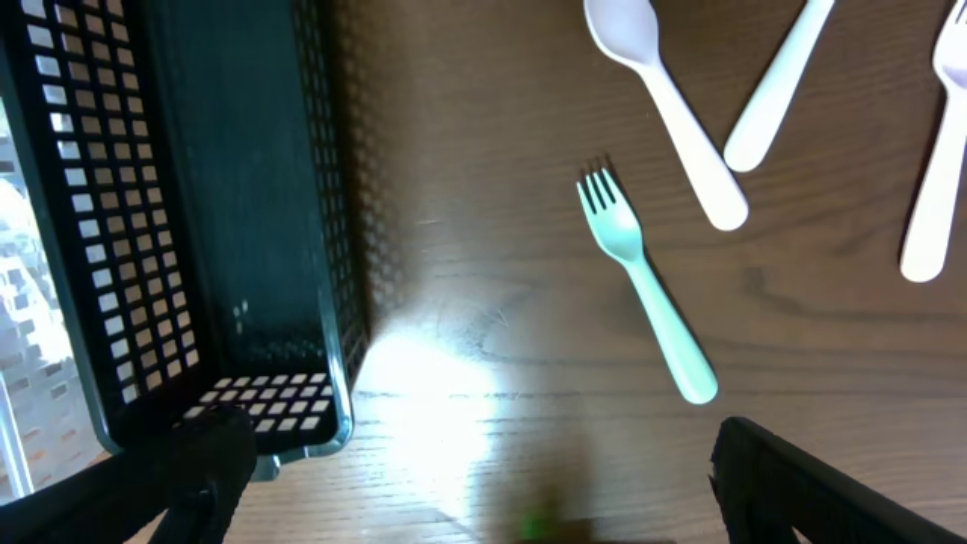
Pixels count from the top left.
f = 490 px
### Which way does the white spoon near (632, 30) have to go in the picture to reach the fork near (612, 219)? Up or down?
Down.

### Quick check: if the gripper pushes 50 cm straight ahead, do the fingertips stop short of the white spoon near (632, 30)?
No.

### Does the white spoon near (632, 30) have to be pushed rightward to align with the gripper, assuming the gripper remains in place?
No.

### Should the gripper move right or left so that it ends up farther from the fork near (612, 219)?
Left.

